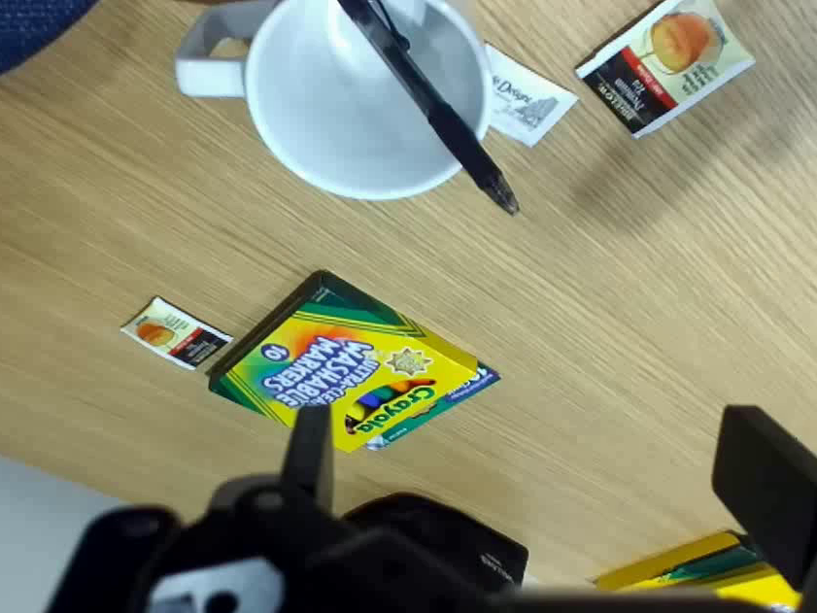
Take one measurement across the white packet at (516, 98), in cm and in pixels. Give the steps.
Physical span ≈ 3.6 cm
Opposite edges: (497, 132), (533, 71)
Span in the image = √((533 − 497)² + (132 − 71)²) = 71 px
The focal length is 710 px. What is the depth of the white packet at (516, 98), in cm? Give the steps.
Distance = focal length × physical span ÷ span in the image = 710 × 3.6 ÷ 71 = 36.0 cm
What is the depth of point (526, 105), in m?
0.368
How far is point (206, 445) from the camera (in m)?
0.668
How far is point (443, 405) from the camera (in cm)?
57.3
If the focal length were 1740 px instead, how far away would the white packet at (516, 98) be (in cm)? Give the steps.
Distance = focal length × physical span ÷ span in the image = 1740 × 3.6 ÷ 71 = 88.2 cm
